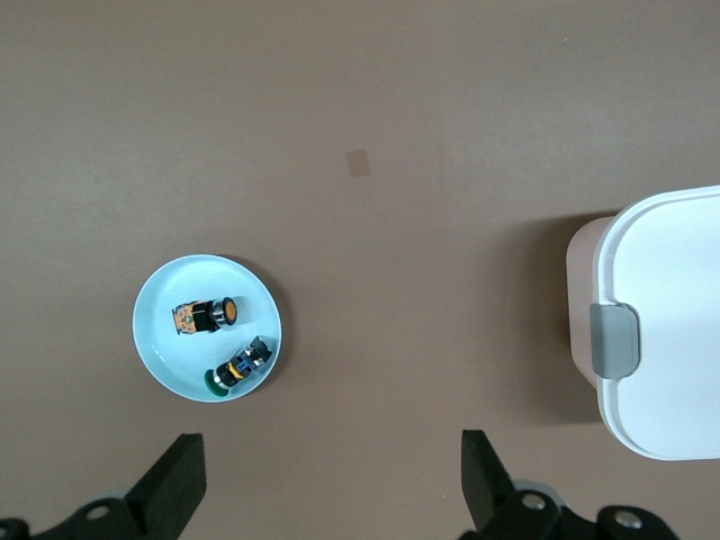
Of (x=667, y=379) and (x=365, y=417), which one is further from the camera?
(x=365, y=417)

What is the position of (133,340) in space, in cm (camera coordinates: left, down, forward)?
(29.6, 8.4, 55.8)

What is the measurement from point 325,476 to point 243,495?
0.116 metres

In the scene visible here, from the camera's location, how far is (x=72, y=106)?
52.0cm

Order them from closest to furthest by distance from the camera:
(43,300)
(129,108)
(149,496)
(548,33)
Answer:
(149,496), (548,33), (129,108), (43,300)

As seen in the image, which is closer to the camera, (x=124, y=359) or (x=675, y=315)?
(x=675, y=315)

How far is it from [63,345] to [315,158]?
410 mm

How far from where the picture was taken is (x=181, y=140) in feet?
1.699

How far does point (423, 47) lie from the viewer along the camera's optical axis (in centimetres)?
48.7

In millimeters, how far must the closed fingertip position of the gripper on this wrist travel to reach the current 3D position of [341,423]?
411

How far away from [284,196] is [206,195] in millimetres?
95

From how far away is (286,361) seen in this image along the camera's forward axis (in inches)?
21.58

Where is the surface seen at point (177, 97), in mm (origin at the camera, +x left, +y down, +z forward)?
(220, -210, 511)

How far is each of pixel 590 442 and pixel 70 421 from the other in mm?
676

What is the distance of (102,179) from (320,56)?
11.91 inches

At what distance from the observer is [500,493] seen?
4.45 inches

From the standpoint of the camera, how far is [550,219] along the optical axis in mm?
504

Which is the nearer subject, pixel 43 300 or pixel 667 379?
pixel 667 379

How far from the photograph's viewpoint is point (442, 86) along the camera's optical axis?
0.491 m

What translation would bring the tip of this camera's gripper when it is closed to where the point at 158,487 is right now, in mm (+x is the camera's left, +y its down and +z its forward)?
(44, -6, -49)

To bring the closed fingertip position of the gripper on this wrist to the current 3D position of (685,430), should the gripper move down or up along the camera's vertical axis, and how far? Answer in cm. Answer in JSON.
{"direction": "down", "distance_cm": 7.2}

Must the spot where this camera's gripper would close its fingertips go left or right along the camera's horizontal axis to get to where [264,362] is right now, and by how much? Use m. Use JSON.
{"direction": "left", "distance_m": 0.107}

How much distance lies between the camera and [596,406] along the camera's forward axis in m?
0.531

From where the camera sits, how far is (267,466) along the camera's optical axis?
57.0 centimetres

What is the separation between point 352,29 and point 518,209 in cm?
27.8

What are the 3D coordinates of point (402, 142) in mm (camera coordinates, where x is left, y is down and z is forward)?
(-45, -153, 502)

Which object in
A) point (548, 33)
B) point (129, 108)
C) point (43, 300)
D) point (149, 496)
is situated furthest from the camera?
point (43, 300)
